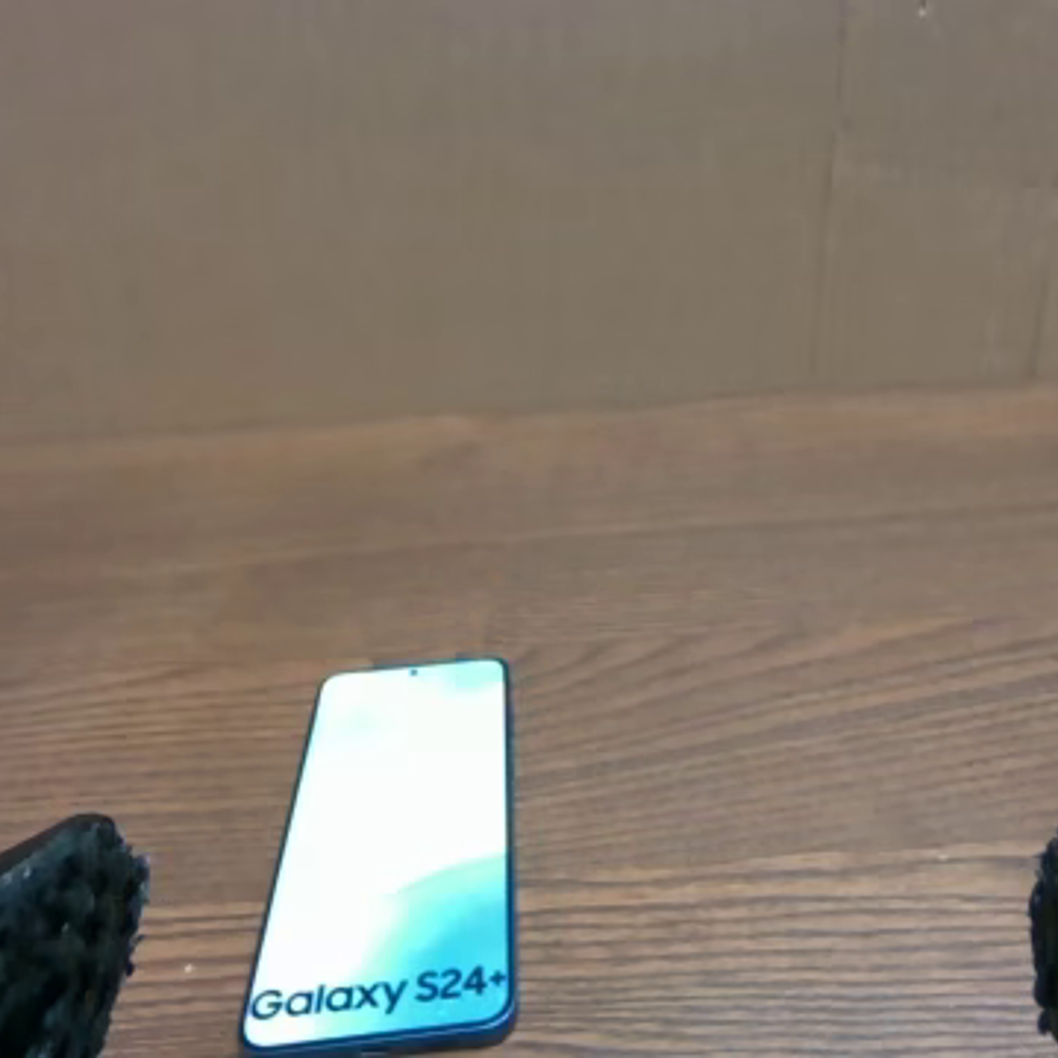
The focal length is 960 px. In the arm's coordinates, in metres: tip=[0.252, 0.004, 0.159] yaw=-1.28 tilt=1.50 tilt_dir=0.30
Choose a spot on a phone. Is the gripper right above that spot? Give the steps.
Phone: pixel (383, 971)
Spot straight below the gripper: below the image
Error right in the image: about -0.065 m
Error up in the image: about 0.104 m
Image right, in the arm's axes = (cos(yaw), sin(yaw)) = (cos(-1.28), sin(-1.28)) = (0.287, -0.958)
Image up, in the arm's axes = (-sin(yaw), cos(yaw)) = (0.958, 0.287)
Move = error right * image right + error up * image up = -0.065 * (0.287, -0.958) + 0.104 * (0.958, 0.287) = (0.081, 0.092) m
Target = tip + move = (0.252, 0.004) + (0.081, 0.092) = (0.333, 0.096) m
Distance to move = sqrt(0.081^2 + 0.092^2) = 0.123 m
Lined up (within 0.02 m)? 0.123 >= 0.02, so no
